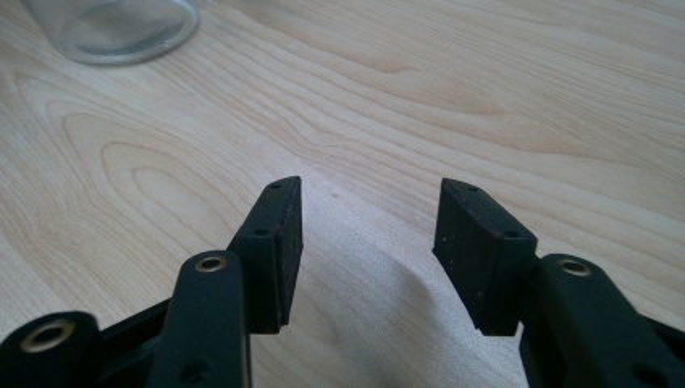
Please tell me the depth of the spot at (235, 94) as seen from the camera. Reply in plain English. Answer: The depth is 16.9 cm.
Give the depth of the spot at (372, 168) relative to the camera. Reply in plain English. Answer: I'd say 14.5 cm.
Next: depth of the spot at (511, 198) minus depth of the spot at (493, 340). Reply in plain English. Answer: It's 3.1 cm deeper.
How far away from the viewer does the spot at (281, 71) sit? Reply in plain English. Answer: Approximately 18.1 cm.
